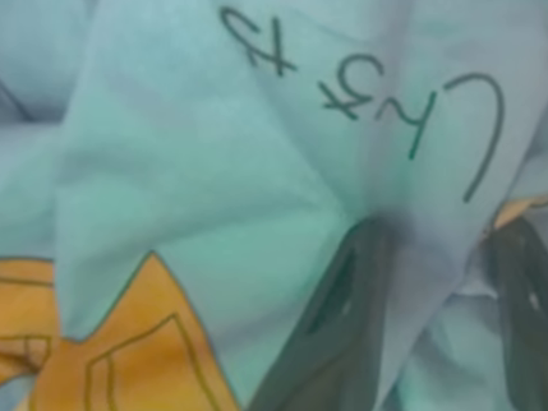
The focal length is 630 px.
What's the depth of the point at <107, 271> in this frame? approximately 10.0cm
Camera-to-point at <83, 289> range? approximately 10.1cm
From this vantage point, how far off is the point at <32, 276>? approximately 10.5cm
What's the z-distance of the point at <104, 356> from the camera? approximately 10.2cm
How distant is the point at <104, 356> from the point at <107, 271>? approximately 1.2cm
